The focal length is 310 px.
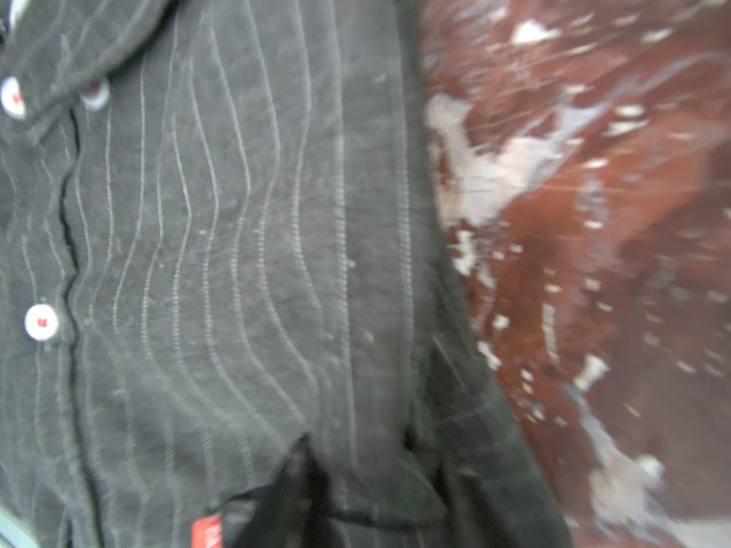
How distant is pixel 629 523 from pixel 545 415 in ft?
0.118

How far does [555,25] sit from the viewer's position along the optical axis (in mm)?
80

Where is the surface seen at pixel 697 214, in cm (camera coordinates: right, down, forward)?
(8.2, -1.4, 7.5)

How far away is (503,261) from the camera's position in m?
0.092

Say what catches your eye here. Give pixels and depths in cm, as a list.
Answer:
- fabric (226, 261): 10.2 cm

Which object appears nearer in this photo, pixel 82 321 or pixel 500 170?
pixel 500 170

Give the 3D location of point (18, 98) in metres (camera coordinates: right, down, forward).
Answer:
(-0.152, -0.072, 0.137)

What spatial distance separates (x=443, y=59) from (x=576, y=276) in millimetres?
70

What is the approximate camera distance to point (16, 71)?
136 millimetres

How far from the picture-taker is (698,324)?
3.06 inches

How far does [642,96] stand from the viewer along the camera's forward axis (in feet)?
0.249

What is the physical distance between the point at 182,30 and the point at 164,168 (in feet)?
0.140

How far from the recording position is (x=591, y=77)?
0.079 metres

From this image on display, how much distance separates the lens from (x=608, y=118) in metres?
0.079

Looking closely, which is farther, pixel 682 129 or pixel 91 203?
pixel 91 203

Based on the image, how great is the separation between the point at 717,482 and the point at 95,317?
217 millimetres

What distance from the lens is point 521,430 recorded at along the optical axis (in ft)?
0.316
